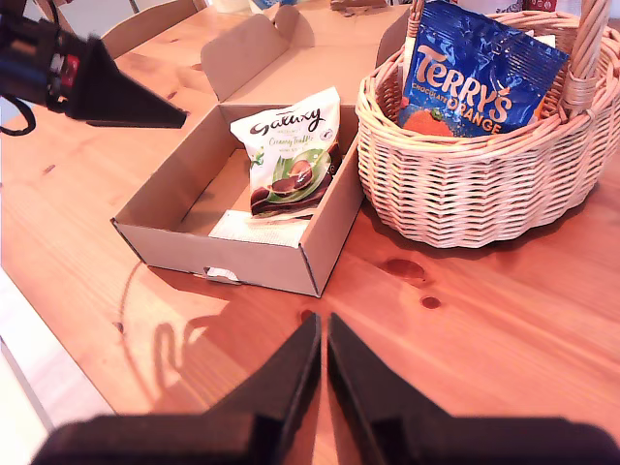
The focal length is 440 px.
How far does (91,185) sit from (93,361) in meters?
0.285

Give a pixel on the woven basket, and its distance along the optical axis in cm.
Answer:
(465,185), 31.8 cm

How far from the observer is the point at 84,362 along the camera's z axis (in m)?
0.383

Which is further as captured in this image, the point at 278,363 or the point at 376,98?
the point at 376,98

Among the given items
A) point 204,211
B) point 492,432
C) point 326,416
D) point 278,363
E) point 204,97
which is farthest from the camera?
point 204,97

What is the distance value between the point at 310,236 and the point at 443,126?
0.445 ft

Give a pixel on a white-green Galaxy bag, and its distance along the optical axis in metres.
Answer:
[292,156], 0.453 metres

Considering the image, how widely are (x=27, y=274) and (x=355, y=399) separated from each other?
0.514 m

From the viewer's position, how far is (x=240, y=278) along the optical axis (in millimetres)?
396

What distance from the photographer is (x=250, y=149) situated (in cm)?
44.8

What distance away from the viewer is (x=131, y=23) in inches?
37.58

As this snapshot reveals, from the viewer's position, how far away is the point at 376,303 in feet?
1.192

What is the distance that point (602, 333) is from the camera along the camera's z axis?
1.010ft

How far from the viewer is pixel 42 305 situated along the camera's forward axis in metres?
0.445

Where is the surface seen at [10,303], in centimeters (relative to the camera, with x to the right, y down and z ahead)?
(-31.8, 7.1, 45.6)

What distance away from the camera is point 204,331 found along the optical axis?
1.249 ft

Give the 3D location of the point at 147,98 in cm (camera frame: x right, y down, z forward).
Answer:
(-12.6, -10.2, 32.9)

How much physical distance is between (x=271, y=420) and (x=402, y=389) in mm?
31

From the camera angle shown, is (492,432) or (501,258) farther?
(501,258)

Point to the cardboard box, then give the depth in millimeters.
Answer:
(228,256), 372 millimeters
